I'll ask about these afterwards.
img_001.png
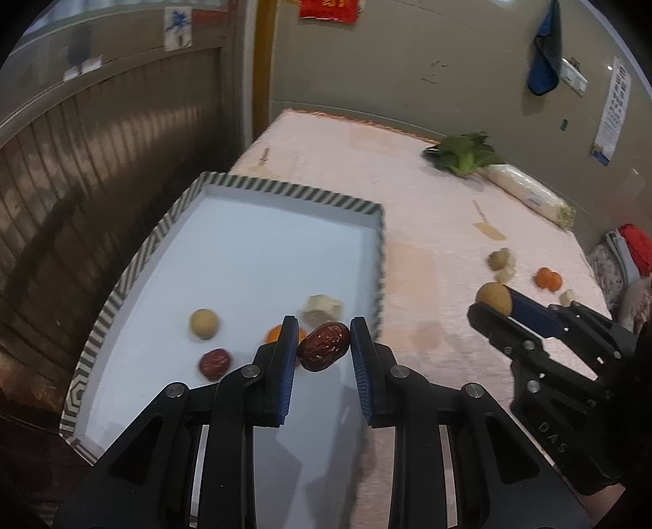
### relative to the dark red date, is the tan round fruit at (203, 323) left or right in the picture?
Left.

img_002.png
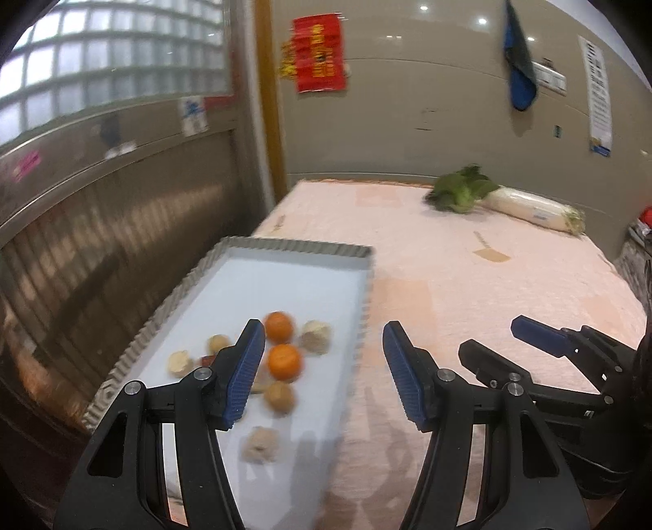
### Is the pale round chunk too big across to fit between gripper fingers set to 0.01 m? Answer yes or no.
Yes.

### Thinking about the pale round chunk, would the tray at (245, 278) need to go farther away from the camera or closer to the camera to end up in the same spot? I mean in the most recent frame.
Closer.

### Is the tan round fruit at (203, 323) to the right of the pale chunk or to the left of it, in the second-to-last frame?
Left.

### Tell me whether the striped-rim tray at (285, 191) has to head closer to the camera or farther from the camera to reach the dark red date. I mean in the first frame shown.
Closer.

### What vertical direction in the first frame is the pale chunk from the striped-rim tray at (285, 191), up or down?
Down.

